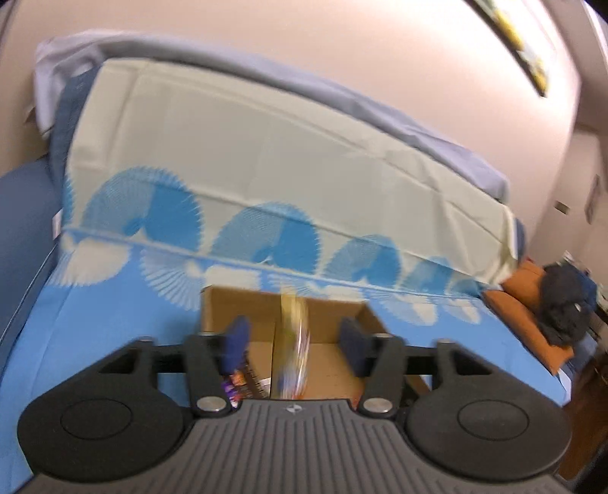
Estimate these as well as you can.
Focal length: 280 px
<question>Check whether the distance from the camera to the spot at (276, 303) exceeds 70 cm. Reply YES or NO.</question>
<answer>NO</answer>
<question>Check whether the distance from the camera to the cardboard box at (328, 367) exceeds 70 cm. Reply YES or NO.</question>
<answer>NO</answer>
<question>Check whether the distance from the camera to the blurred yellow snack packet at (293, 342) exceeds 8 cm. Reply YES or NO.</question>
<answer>YES</answer>
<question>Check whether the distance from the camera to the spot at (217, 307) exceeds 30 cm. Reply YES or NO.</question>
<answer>YES</answer>
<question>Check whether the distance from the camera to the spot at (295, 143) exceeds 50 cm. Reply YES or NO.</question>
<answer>YES</answer>
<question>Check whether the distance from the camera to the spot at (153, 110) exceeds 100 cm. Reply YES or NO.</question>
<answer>NO</answer>
